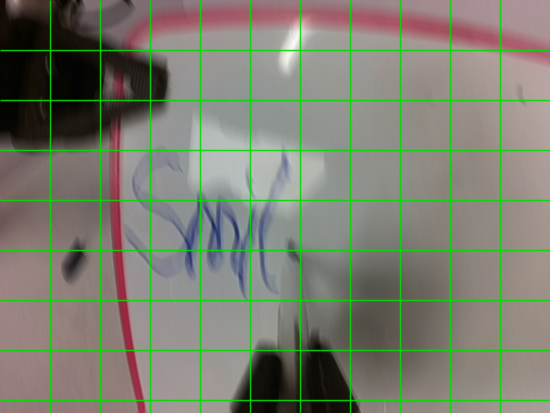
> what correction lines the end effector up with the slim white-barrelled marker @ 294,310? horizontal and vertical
Left by 0.1 centimeters; up by 0.4 centimeters.
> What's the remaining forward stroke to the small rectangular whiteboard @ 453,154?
5.8 centimeters.
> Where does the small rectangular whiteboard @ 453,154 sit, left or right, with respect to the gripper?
Right.
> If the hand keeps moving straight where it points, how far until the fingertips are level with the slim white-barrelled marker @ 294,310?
1.8 centimeters.
